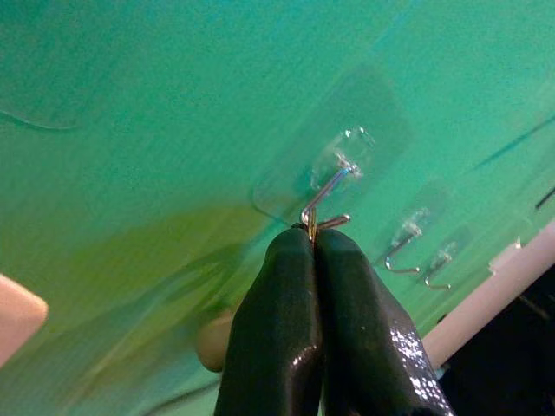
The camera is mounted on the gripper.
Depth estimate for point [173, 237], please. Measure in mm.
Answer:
Depth: 102 millimetres.
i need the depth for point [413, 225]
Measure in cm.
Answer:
Maybe 20.0 centimetres.
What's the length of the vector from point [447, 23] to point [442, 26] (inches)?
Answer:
About 0.1 inches, straight-line.
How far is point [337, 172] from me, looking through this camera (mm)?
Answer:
Roughly 125 millimetres from the viewpoint.
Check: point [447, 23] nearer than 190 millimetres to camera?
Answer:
yes
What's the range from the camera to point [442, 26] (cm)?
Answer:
11.2 centimetres, roughly.
